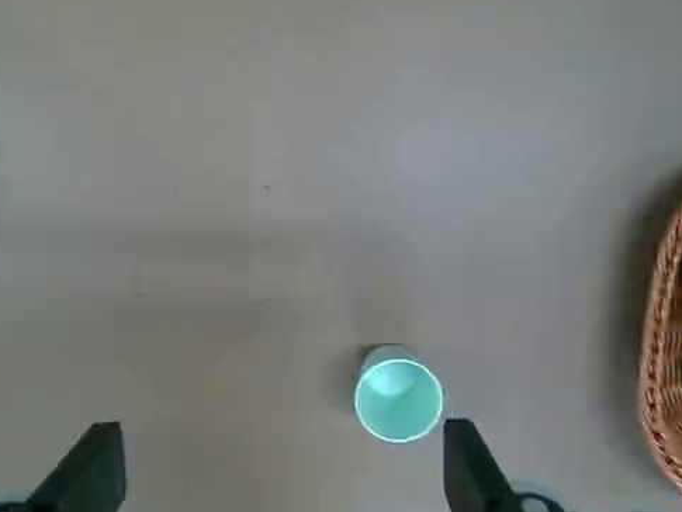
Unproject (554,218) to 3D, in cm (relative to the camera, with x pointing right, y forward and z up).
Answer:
(21.6, 55.8, 3.8)

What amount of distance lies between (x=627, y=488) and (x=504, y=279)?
259 millimetres

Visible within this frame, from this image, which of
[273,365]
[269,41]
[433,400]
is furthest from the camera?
[273,365]

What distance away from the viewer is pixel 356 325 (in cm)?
56.9

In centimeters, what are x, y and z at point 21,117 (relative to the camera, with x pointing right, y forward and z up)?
(-33.1, 54.2, 14.3)

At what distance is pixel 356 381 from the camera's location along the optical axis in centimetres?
55.1

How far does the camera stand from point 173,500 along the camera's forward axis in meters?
0.590

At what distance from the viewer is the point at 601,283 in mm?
565

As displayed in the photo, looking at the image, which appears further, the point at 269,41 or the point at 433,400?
the point at 269,41

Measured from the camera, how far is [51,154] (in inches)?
21.52

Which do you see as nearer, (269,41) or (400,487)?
(269,41)

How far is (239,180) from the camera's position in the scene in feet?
1.808

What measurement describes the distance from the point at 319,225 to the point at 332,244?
23 millimetres

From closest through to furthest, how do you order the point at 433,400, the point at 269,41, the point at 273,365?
the point at 433,400 < the point at 269,41 < the point at 273,365

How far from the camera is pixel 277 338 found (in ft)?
1.870

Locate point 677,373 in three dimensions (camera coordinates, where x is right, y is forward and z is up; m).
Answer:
(0.334, 0.557, -0.116)

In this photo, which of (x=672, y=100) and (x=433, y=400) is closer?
(x=433, y=400)

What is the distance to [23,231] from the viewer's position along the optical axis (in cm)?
55.5

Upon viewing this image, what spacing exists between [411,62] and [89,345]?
445 mm

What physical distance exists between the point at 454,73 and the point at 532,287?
230 mm

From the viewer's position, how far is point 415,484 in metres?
0.589

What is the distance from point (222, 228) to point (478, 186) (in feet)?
0.866

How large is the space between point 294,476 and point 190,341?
0.182 metres
